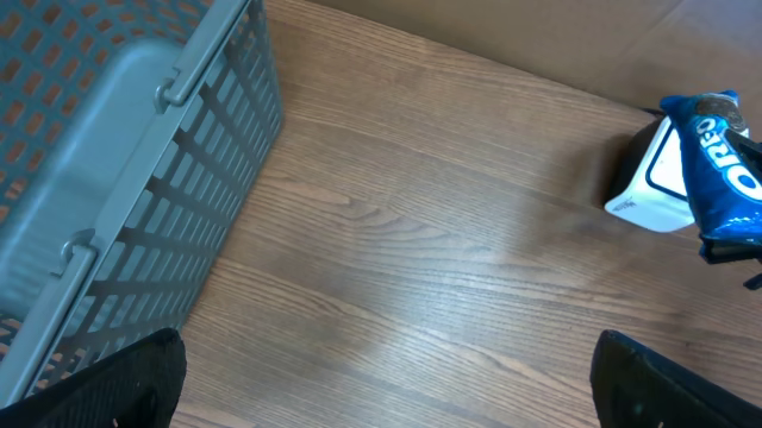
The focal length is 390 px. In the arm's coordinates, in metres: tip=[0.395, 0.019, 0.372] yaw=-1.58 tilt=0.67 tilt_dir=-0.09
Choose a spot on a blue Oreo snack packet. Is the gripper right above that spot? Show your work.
Blue Oreo snack packet: pixel (723, 189)
Going straight down, the gripper lands at: (360, 310)
Error right in the image ≈ 0.262 m
Error up in the image ≈ 0.095 m
Image right, in the arm's axes = (cos(yaw), sin(yaw)) = (cos(-1.58), sin(-1.58)) = (-0.009, -1.000)
Image up, in the arm's axes = (-sin(yaw), cos(yaw)) = (1.000, -0.009)
Move = error right × image right + error up × image up = 0.262 × (-0.009, -1.000) + 0.095 × (1.000, -0.009) = (0.093, -0.263) m
New position = tip + move = (0.395, 0.019) + (0.093, -0.263) = (0.488, -0.244) m
Length of the move = √(0.093² + (-0.263)²) = 0.279 m
Lined up (within 0.02 m)? 0.279 ≥ 0.02, so no
